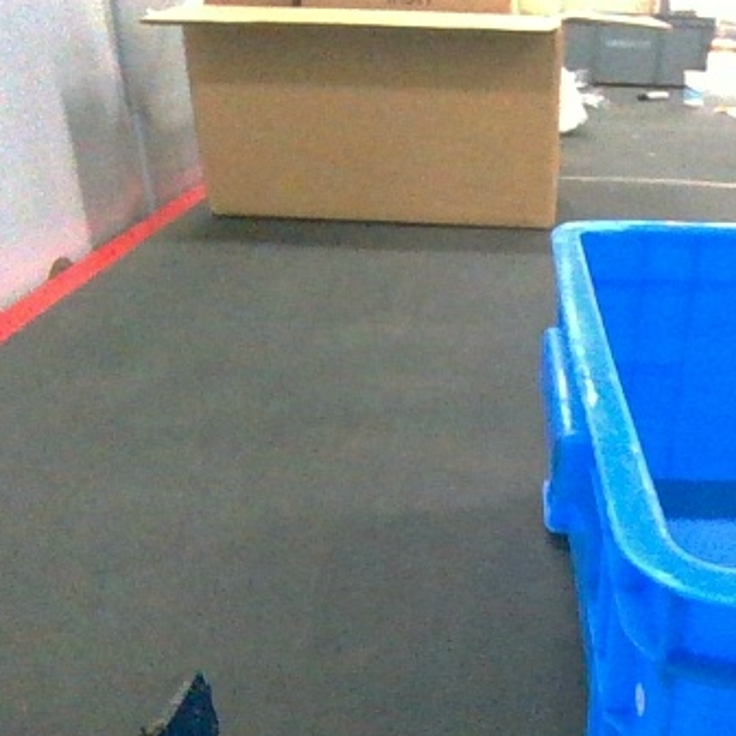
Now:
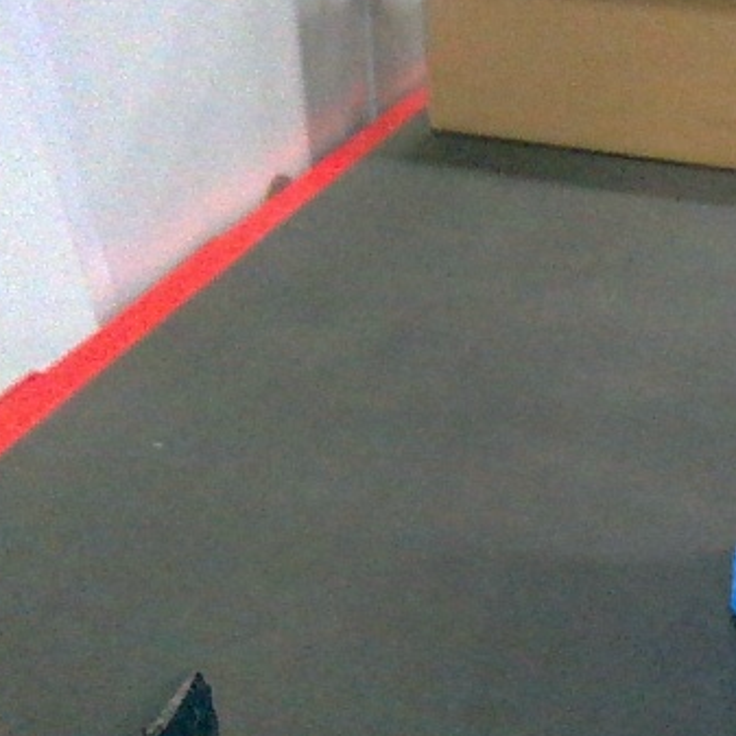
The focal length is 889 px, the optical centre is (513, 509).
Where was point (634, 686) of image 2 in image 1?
[468, 600]
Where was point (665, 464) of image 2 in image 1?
[470, 438]
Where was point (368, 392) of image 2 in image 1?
[175, 416]
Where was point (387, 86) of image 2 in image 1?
[161, 182]
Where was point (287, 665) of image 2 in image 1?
[122, 634]
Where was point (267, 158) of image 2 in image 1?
[44, 240]
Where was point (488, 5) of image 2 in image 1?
[251, 95]
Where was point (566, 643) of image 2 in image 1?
[399, 578]
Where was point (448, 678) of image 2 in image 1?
[290, 620]
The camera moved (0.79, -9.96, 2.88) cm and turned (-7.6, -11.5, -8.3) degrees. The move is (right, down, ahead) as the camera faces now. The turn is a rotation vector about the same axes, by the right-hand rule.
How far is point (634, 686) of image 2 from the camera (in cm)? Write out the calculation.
Match in image 1: (468, 600)
Lens distortion: small
Without the rotation = (468, 600) rotated by (7.6, 11.5, 8.3) degrees = (643, 488)
Shift in y = 488 - 686 = -198 px
Pixels from centre = 488 - 509 = -21 px
Depth = (focal length · move down - pixels from centre · move ahead) / shift = (889 · (-9.96) - (-21) · 2.88) / (-198) = (-8854.44 - (-60.48)) / (-198) = -8793.96 / (-198) = 44.4 cm
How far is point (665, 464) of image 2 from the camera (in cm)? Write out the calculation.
Match in image 1: (470, 438)
Lens distortion: small
Without the rotation = (470, 438) rotated by (7.6, 11.5, 8.3) degrees = (670, 323)
Shift in y = 323 - 464 = -141 px
Pixels from centre = 323 - 509 = -186 px
Depth = (focal length · move down - pixels from centre · move ahead) / shift = (889 · (-9.96) - (-186) · 2.88) / (-141) = (-8854.44 - (-535.68)) / (-141) = -8318.76 / (-141) = 59.0 cm
